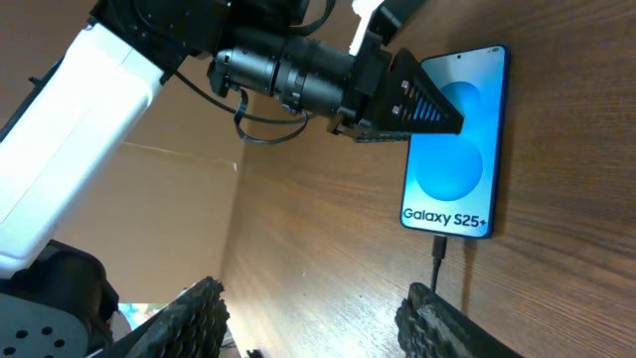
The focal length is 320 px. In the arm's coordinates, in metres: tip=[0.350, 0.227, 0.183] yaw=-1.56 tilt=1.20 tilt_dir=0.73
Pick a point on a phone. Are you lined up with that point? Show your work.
Phone: pixel (453, 160)
Where the gripper would land if lowered vertically: (601, 296)
Gap right in the picture ≈ -0.073 m
Gap up in the picture ≈ 0.109 m
Picture right, in the arm's axes = (cos(yaw), sin(yaw)) = (cos(-1.56), sin(-1.56)) = (0.011, -1.000)
Picture up, in the arm's axes = (-sin(yaw), cos(yaw)) = (1.000, 0.011)
Move = gap right * picture right + gap up * picture up = -0.073 * (0.011, -1.000) + 0.109 * (1.000, 0.011) = (0.108, 0.074) m
Goal = tip + move = (0.350, 0.227) + (0.108, 0.074) = (0.458, 0.301) m
Length of the move = sqrt(0.108^2 + 0.074^2) = 0.131 m
Lined up (within 0.02 m)? 0.131 >= 0.02, so no
